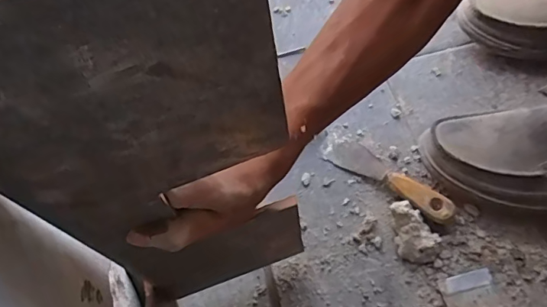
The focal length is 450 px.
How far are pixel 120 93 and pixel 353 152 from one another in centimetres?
37.4

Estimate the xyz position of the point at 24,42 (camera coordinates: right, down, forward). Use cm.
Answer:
(-8.1, -3.6, 14.7)

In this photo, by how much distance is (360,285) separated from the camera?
1.519 ft

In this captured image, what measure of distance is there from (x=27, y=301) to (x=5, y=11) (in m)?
0.146

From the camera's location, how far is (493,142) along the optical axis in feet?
1.534

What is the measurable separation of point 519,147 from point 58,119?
1.418ft

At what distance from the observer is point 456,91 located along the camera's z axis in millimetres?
562

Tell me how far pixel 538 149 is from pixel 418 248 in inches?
6.08

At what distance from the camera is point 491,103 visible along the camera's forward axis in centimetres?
54.7

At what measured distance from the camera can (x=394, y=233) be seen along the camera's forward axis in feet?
1.565

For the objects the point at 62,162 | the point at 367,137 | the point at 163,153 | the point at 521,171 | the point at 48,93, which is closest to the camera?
the point at 48,93

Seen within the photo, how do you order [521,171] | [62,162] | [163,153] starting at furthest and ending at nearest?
[521,171] > [163,153] > [62,162]

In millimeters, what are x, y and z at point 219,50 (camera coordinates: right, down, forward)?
(-21, -41, 179)

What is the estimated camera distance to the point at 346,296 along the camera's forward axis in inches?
18.07

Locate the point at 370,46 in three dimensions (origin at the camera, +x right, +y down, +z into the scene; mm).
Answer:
(72, -80, 338)

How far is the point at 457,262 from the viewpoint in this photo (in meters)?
0.461

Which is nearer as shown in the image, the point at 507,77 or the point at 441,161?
the point at 441,161

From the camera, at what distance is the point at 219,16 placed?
166 millimetres

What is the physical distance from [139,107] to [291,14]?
48.0cm

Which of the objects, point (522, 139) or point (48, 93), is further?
point (522, 139)

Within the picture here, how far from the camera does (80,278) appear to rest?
0.282 metres

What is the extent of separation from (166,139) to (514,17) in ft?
1.596

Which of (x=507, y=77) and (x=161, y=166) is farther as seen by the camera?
(x=507, y=77)
